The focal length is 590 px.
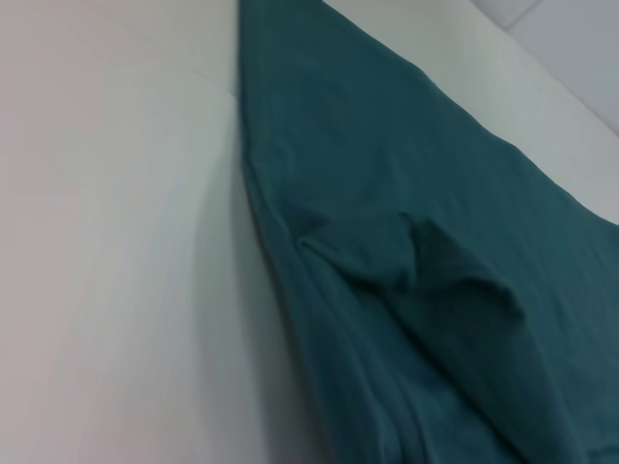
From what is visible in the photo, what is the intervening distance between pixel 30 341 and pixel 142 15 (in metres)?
0.191

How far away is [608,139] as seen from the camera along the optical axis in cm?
96.3

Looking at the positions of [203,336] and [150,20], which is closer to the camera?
[203,336]

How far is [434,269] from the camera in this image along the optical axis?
1.055 feet

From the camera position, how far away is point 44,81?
0.761 ft

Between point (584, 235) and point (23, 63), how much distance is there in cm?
53.2

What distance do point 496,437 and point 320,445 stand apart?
11.9 cm

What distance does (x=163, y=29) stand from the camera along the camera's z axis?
0.306 meters

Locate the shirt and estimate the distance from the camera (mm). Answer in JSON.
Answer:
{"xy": [388, 194], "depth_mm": 365}

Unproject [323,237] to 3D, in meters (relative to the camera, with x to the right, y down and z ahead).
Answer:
(0.010, 0.001, 0.291)

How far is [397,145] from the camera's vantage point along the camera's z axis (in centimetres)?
41.5

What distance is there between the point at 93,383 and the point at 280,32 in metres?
0.280

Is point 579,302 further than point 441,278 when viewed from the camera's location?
Yes

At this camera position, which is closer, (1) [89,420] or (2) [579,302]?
(1) [89,420]

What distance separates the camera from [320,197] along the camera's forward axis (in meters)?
0.310

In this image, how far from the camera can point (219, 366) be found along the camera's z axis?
0.211 meters

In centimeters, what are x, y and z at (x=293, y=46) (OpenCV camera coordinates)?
(-0.6, -12.5, 38.9)

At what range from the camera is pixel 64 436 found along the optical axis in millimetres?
164
